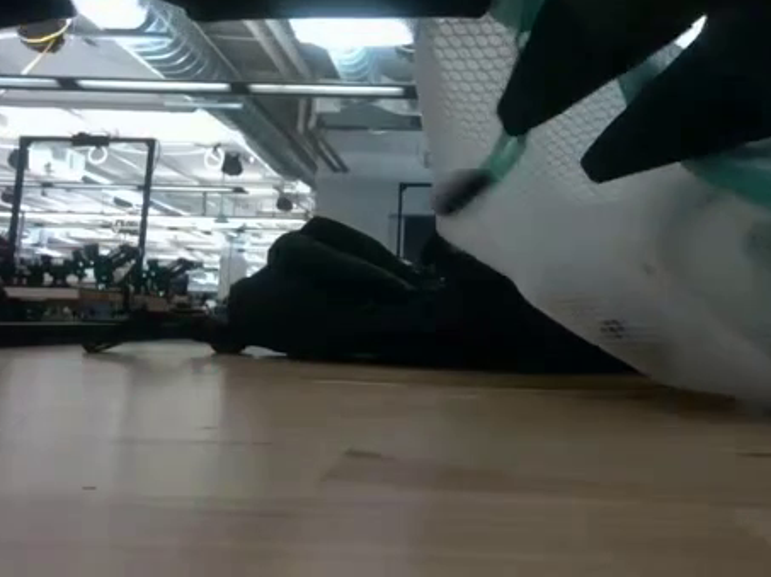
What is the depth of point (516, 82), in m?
0.16
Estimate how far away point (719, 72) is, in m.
0.17
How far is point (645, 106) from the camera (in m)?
0.18
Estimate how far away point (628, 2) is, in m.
0.12
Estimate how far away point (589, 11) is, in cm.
13.6
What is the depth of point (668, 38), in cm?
12.7
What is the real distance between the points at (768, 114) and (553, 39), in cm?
6.7
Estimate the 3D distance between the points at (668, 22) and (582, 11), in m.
0.02
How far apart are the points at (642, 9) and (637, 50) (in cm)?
1.3
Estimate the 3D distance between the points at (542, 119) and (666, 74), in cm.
5.5
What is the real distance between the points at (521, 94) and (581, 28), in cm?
2.6
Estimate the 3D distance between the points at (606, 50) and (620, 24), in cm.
0.7
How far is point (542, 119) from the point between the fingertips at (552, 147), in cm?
2.4
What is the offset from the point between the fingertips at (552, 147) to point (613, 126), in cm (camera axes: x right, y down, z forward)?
2.2, -0.9, 0.8
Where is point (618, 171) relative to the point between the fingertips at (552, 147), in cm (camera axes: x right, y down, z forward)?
2.4, 0.6, 0.7
